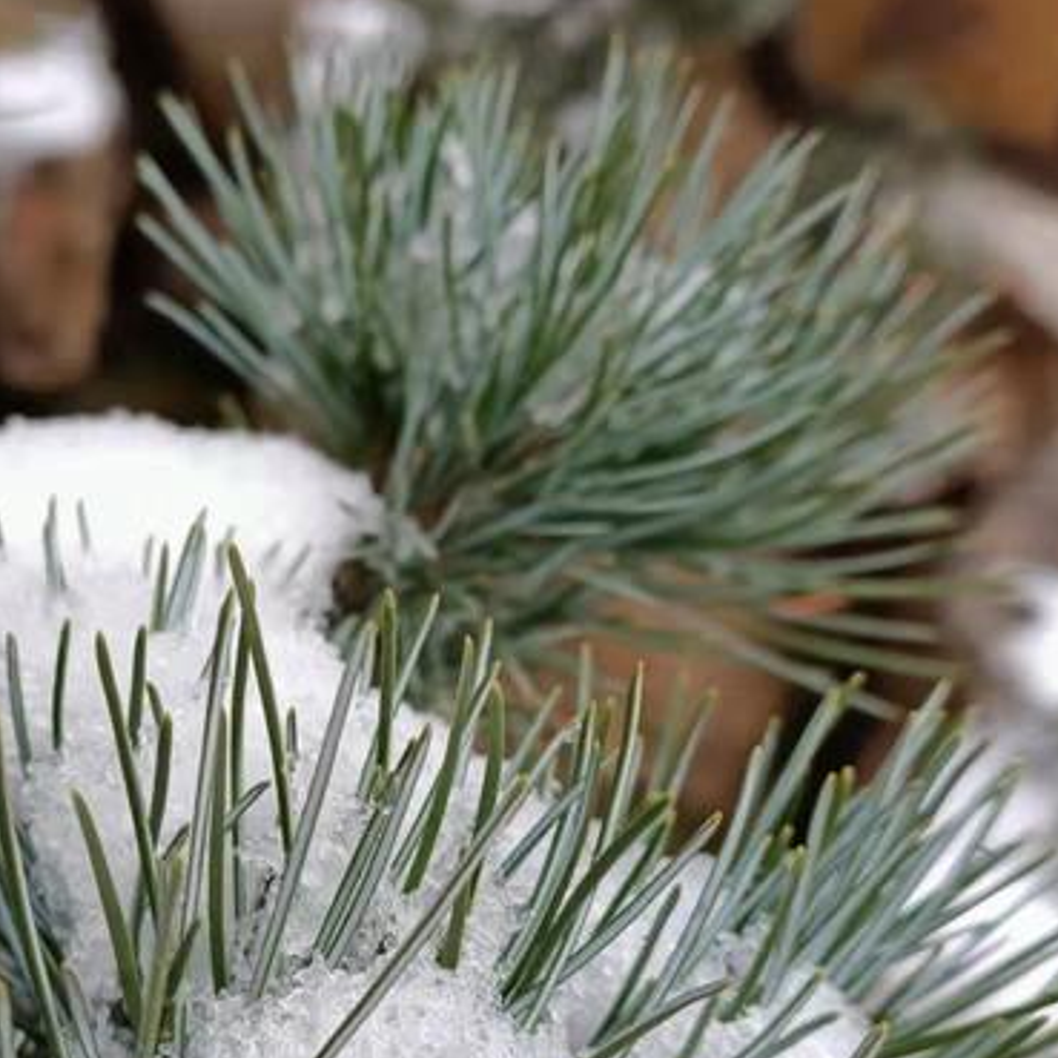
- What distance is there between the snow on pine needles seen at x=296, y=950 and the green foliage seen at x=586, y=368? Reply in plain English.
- The actual distance between the snow on pine needles seen at x=296, y=950 and the green foliage seen at x=586, y=368 is close to 87 mm.
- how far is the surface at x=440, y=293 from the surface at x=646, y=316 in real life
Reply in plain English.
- The straight-line distance between the surface at x=646, y=316 and the surface at x=440, y=293 is 22 mm.
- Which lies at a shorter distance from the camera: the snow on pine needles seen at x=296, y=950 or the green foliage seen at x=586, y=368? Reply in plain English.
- Of the snow on pine needles seen at x=296, y=950 and the green foliage seen at x=586, y=368, the camera is closer to the snow on pine needles.
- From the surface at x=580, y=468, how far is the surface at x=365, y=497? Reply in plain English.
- In the real scene, the surface at x=580, y=468 and the surface at x=365, y=497 are separated by 23 mm, point to point.
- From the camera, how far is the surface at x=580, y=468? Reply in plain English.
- Along the camera's viewing axis, the surface at x=580, y=468 is 227 mm out.
